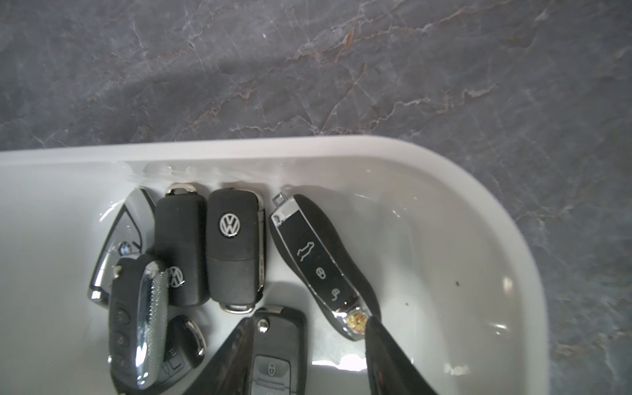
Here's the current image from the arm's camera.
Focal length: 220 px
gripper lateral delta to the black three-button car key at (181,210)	Left 0.08 metres
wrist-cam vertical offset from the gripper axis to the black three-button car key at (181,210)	Up 0.02 metres
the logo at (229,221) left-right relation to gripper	Left
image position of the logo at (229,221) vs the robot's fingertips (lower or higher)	Higher
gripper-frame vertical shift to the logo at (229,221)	Up 0.02 metres
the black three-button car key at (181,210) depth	0.13 metres
